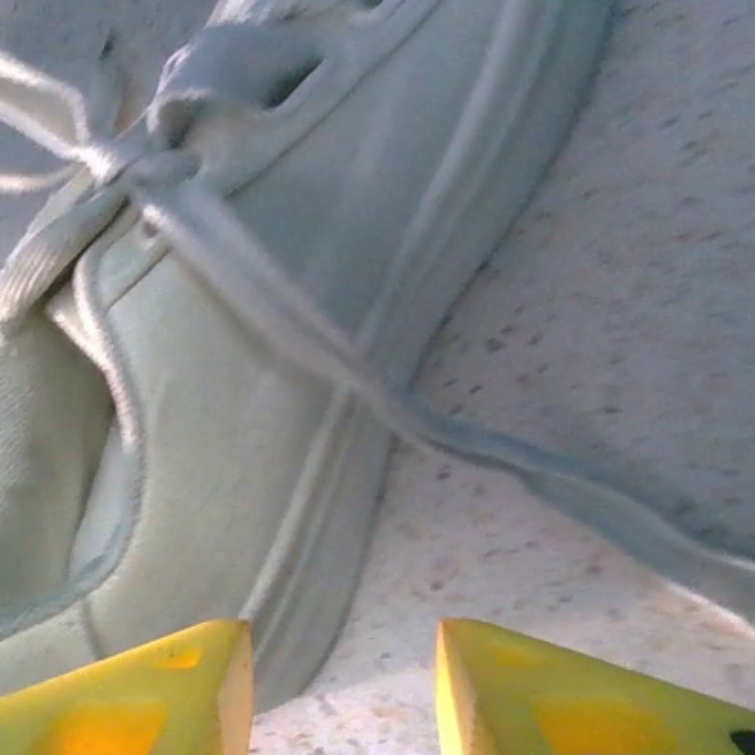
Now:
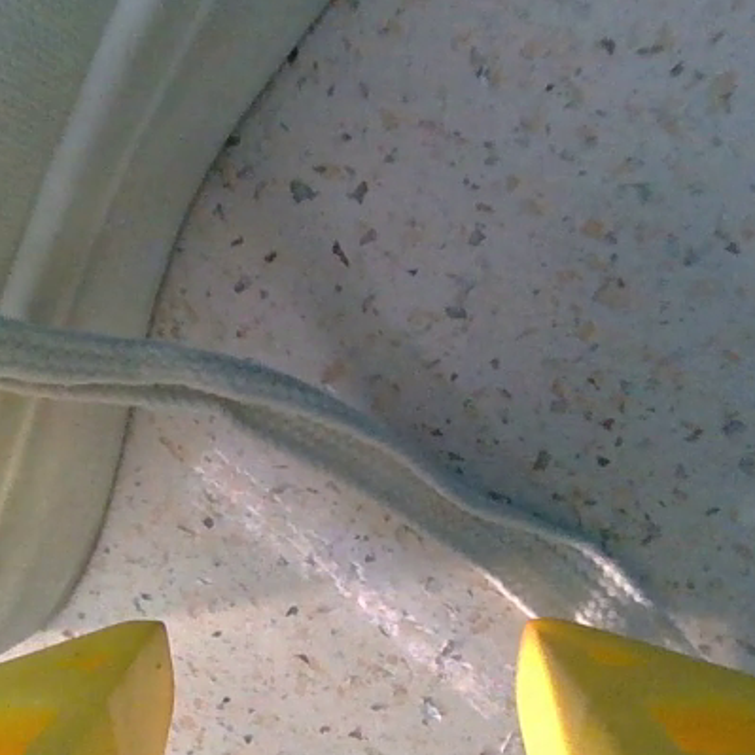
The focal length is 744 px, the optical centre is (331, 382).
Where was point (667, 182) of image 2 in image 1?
[739, 308]
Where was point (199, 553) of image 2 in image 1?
[430, 613]
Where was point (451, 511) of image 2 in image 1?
[625, 553]
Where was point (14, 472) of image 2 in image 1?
[320, 518]
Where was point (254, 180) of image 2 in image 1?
[462, 341]
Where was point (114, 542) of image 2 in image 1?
[362, 613]
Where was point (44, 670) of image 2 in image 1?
on the gripper
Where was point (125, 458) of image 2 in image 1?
[372, 545]
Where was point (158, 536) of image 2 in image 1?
[397, 603]
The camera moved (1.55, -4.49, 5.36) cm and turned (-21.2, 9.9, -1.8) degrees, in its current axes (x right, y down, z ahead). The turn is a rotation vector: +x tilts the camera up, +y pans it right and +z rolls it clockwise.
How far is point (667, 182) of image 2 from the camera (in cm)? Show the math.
Match in image 1: (739, 308)
Lens distortion: small
Corrected for the turn = (739, 308) rotated by (21.2, -9.9, 1.8) degrees = (623, 35)
Shift in y = 35 - 182 = -147 px
Pixels from centre = 35 - 382 = -347 px
Depth = (focal length × move down - pixels from centre × move ahead) / shift = (744 × (-4.49) - (-347) × 5.36) / (-147) = (-3340.56 - (-1859.92)) / (-147) = -1480.64 / (-147) = 10.1 cm
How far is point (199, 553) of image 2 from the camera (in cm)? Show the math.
Match in image 1: (430, 613)
Lens distortion: small
Corrected for the turn = (430, 613) rotated by (21.2, -9.9, 1.8) degrees = (295, 330)
Shift in y = 330 - 553 = -223 px
Pixels from centre = 330 - 382 = -52 px
Depth = (focal length × move down - pixels from centre × move ahead) / shift = (744 × (-4.49) - (-52) × 5.36) / (-223) = (-3340.56 - (-278.72)) / (-223) = -3061.84 / (-223) = 13.7 cm
